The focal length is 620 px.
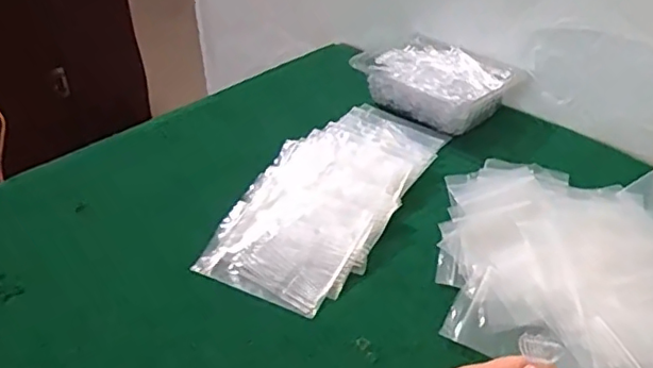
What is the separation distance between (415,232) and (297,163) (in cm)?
13.5

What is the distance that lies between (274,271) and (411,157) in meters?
0.20

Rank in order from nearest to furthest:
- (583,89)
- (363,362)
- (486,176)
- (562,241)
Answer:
(363,362), (562,241), (486,176), (583,89)

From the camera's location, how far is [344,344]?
473mm

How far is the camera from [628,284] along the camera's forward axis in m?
0.49

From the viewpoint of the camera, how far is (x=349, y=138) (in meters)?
0.66

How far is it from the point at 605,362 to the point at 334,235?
9.11 inches

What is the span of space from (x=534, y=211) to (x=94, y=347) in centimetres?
38.6

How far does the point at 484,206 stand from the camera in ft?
1.81

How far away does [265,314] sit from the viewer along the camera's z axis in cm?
50.3

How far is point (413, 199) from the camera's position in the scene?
60.7 centimetres

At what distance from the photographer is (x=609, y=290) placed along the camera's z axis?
49.2cm

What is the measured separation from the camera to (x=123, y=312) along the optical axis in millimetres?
521

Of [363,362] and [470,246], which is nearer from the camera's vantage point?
[363,362]

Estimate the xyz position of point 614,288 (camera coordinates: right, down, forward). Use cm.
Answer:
(22.7, 8.3, 49.4)

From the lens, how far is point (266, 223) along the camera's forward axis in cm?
55.8

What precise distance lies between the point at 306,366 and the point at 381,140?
28.1cm

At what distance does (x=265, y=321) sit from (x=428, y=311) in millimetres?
130

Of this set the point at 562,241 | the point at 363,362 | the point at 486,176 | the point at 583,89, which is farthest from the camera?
the point at 583,89

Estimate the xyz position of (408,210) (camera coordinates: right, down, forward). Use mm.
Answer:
(79, 25, 602)

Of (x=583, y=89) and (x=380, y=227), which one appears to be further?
(x=583, y=89)

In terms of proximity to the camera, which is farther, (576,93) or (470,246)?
(576,93)

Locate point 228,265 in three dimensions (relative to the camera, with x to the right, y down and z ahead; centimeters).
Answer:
(-8.4, 7.0, 53.5)
